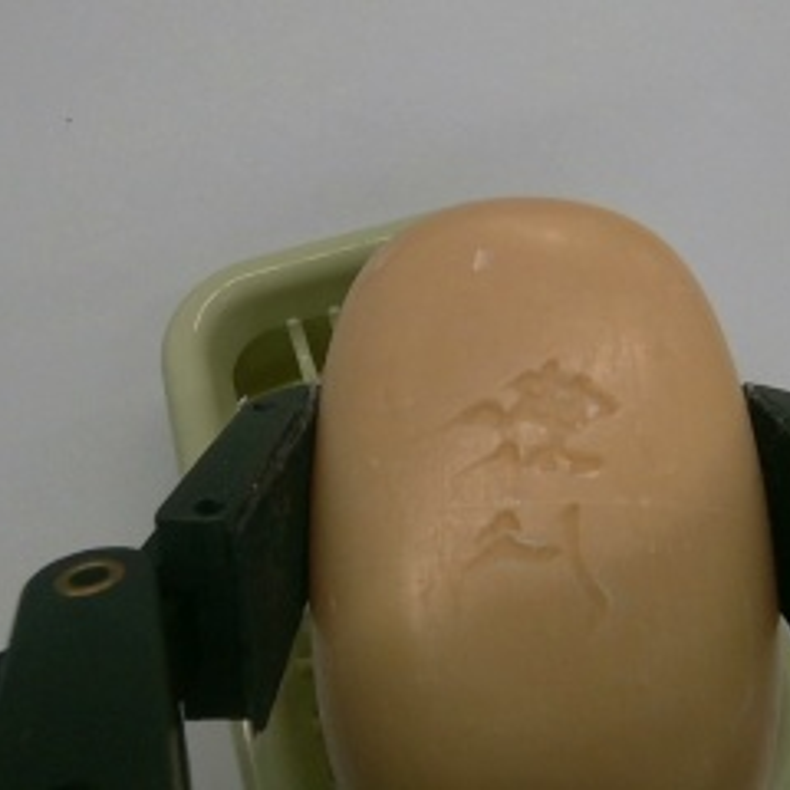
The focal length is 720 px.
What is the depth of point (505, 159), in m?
0.196
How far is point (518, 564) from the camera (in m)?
0.071
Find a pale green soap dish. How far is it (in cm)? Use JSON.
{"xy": [251, 320], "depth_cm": 14.1}
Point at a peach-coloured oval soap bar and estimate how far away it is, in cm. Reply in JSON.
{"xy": [544, 574], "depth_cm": 7.1}
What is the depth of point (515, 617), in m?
0.069
